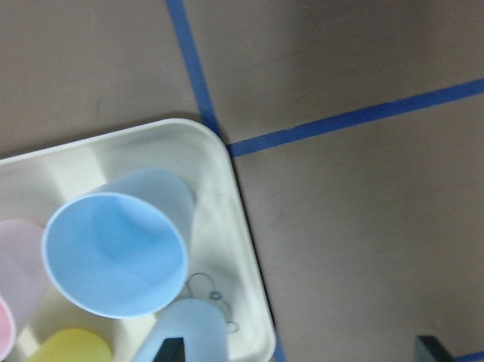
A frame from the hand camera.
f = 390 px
> Is the cup near column 114, row 243 on the gripper's right or left side?
Left
> How far must the jaws travel forward to reach the level of the cup near column 114, row 243? Round it. Say it as you would aloud.
Four inches
> The cup near column 114, row 243: does the gripper go up or down in its camera picture to point straight at it?
Up
